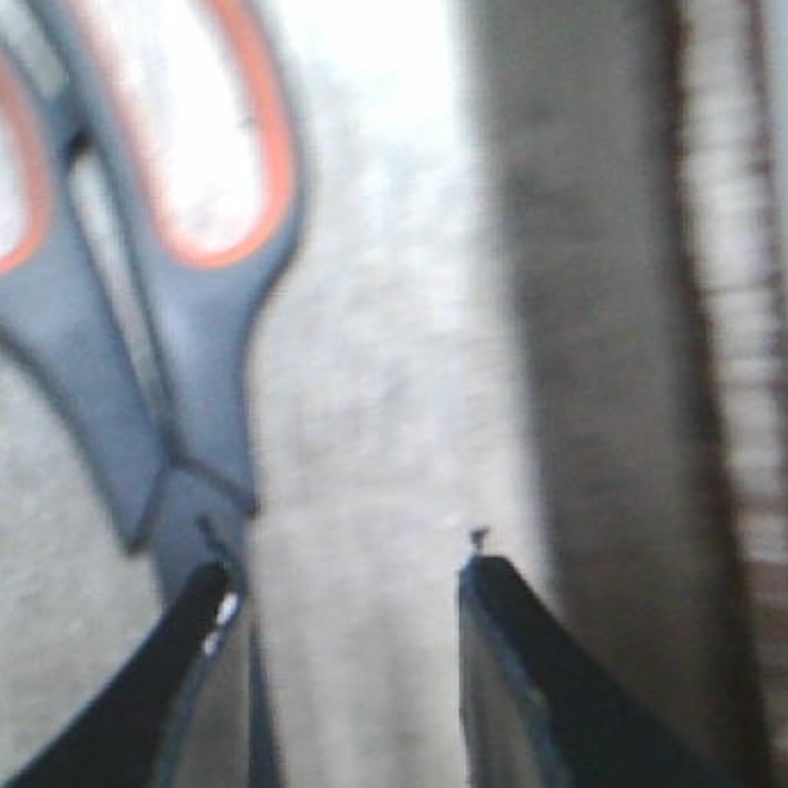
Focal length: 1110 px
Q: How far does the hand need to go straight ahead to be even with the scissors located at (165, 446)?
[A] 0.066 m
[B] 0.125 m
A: A
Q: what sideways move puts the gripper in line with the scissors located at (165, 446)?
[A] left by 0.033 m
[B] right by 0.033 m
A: A
